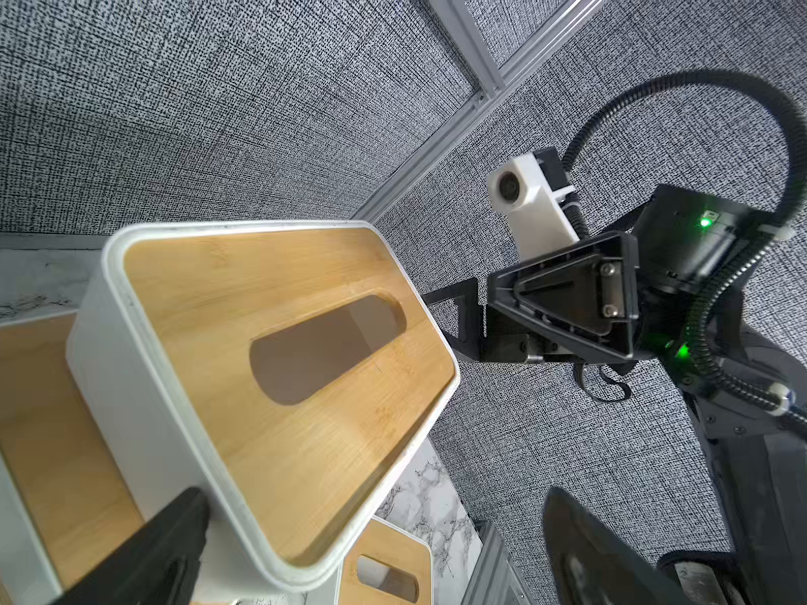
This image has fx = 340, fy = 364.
Would at least one of these be false in the camera view: 'the lid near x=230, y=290 is right of the gripper', 'the gripper is left of the lid'? Answer: yes
If the robot kept only the left half of the image, would the lid still be visible? Answer: yes
